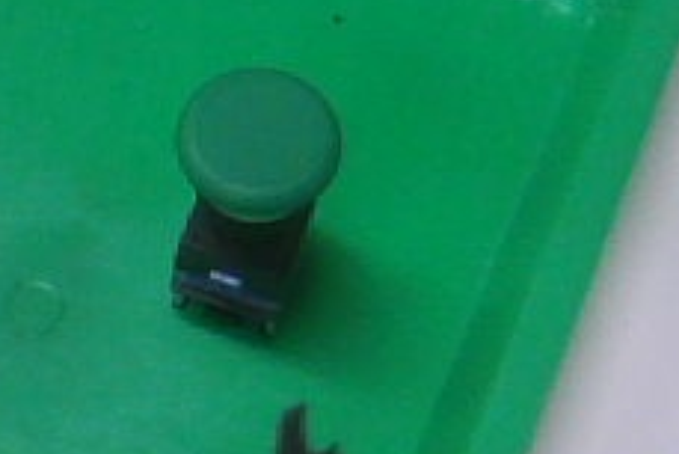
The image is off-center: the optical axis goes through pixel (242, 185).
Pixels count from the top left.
<question>If the camera's axes are x right, y down, z forward, what are the coordinates of the green button relative to the camera, in cm?</question>
<answer>(0.4, -0.9, 33.0)</answer>
